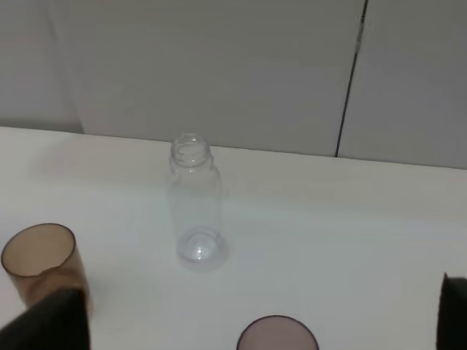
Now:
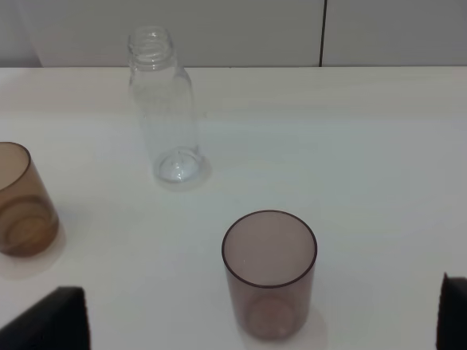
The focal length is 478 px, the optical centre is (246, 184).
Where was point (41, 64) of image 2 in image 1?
[83, 131]
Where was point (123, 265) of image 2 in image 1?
[144, 342]
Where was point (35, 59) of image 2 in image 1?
[78, 125]
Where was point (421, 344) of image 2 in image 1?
out of view
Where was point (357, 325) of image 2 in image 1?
out of view
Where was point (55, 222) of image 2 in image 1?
[87, 293]
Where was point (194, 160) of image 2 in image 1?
[215, 243]
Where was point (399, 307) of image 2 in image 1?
out of view
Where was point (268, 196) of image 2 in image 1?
[279, 285]
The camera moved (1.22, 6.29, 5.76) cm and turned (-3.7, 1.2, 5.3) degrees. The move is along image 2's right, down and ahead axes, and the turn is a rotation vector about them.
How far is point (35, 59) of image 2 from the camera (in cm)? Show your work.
Same point in image 1: (78, 125)
Lens distortion: small
Without the rotation = (78, 125) rotated by (3.7, -1.2, -5.3) degrees = (59, 109)
Shift in y = 109 - 59 = 50 px
Pixels from centre = 109 - 184 = -75 px
Depth = (focal length * move down - pixels from centre * move ahead) / shift = (478 * 6.29 - (-75) * 5.76) / 50 = (3006.62 - (-432)) / 50 = 3438.62 / 50 = 68.8 cm
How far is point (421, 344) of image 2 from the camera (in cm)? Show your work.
Same point in image 1: out of view, so can't triangulate
Depth ≈ 38.1 cm
